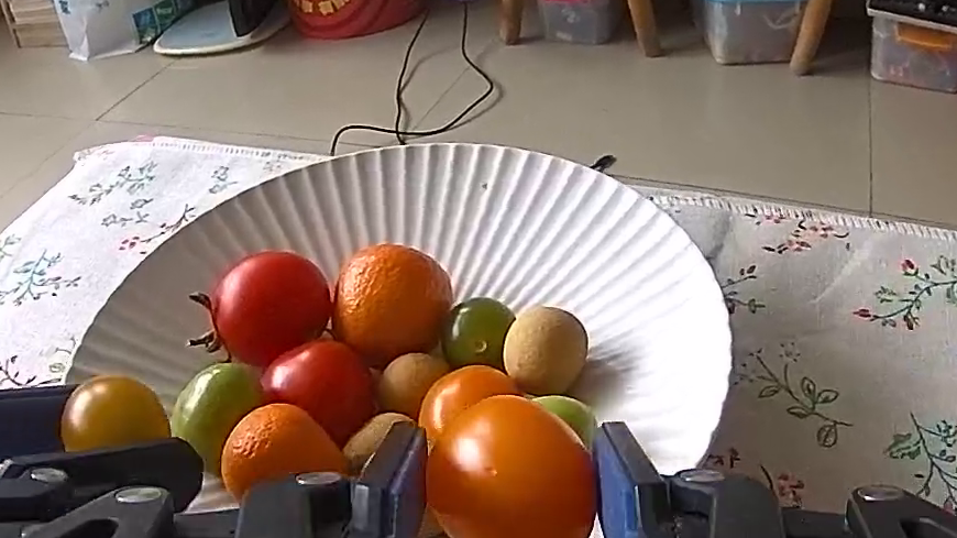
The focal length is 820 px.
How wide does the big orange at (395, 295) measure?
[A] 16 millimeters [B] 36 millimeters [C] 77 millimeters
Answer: B
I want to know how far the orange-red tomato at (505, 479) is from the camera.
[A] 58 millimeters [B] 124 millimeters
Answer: B
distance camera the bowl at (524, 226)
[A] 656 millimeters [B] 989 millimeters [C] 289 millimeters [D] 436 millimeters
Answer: C
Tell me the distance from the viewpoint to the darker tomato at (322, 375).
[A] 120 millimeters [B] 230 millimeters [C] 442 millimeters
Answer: B
